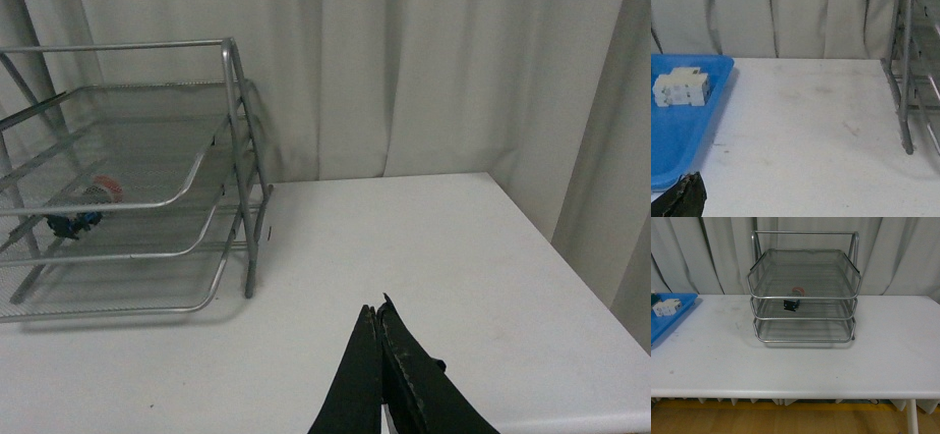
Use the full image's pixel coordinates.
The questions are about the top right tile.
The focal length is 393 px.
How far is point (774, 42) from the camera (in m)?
0.754
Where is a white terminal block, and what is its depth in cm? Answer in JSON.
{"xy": [681, 89], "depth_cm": 61.1}
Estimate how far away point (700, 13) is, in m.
0.711
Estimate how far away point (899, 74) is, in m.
0.709
